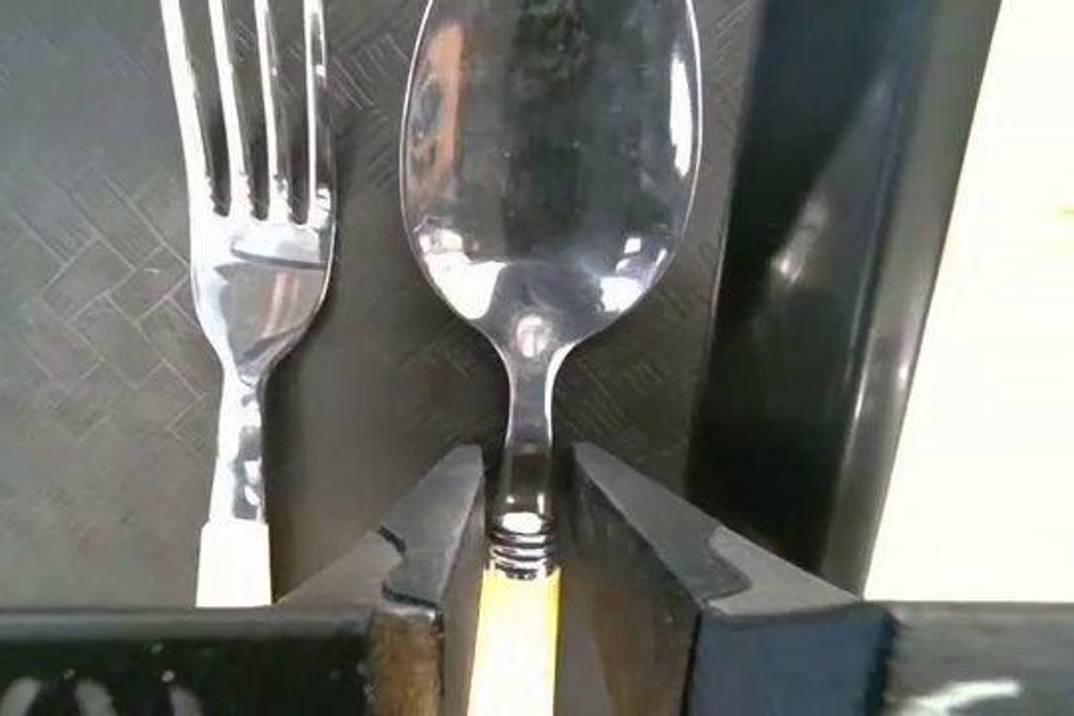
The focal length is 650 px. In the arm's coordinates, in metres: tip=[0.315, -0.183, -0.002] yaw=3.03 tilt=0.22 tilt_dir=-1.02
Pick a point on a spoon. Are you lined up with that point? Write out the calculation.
Spoon: at (549, 181)
Spot straight below the gripper: (532, 469)
Offset right in the image ≈ 0.002 m
Offset up in the image ≈ 0.045 m
Image right, in the arm's axes = (cos(yaw), sin(yaw)) = (cos(3.03), sin(3.03)) = (-0.994, 0.111)
Image up, in the arm's axes = (-sin(yaw), cos(yaw)) = (-0.111, -0.994)
Move = offset right × image right + offset up × image up = 0.002 × (-0.994, 0.111) + 0.045 × (-0.111, -0.994) = (-0.007, -0.045) m
Target = tip + move = (0.315, -0.183) + (-0.007, -0.045) = (0.308, -0.228) m
Length of the move = √((-0.007)² + (-0.045)²) = 0.046 m
Lined up (within 0.02 m)? 0.046 ≥ 0.02, so no
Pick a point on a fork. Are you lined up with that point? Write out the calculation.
Fork: at (251, 221)
Spot straight below the gripper: (532, 469)
Offset right in the image ≈ -0.046 m
Offset up in the image ≈ 0.041 m
Image right, in the arm's axes = (cos(yaw), sin(yaw)) = (cos(3.03), sin(3.03)) = (-0.994, 0.111)
Image up, in the arm's axes = (-sin(yaw), cos(yaw)) = (-0.111, -0.994)
Move = offset right × image right + offset up × image up = -0.046 × (-0.994, 0.111) + 0.041 × (-0.111, -0.994) = (0.041, -0.046) m
Target = tip + move = (0.315, -0.183) + (0.041, -0.046) = (0.356, -0.229) m
Length of the move = √(0.041² + (-0.046)²) = 0.062 m
Lined up (within 0.02 m)? 0.062 ≥ 0.02, so no
